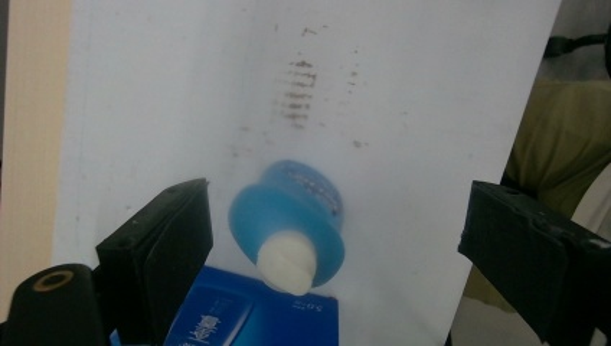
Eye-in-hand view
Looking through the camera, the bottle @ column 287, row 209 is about 19.7 centimetres away.
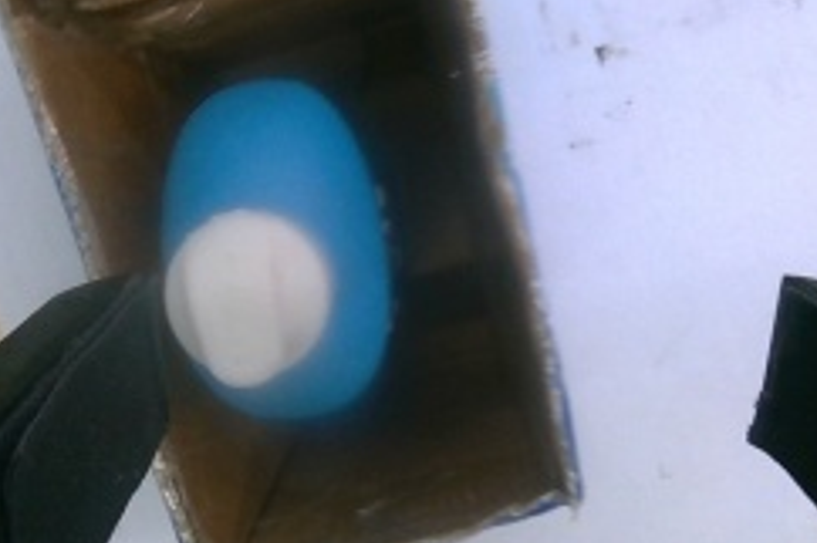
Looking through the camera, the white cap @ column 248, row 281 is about 13.8 centimetres away.
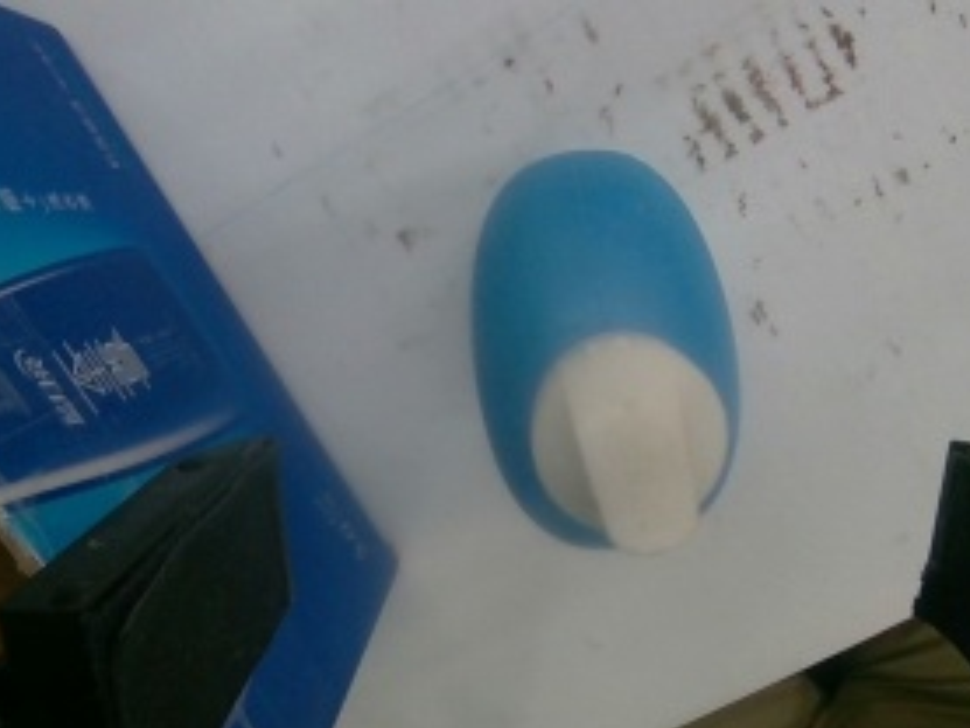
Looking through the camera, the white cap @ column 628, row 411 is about 12.0 centimetres away.
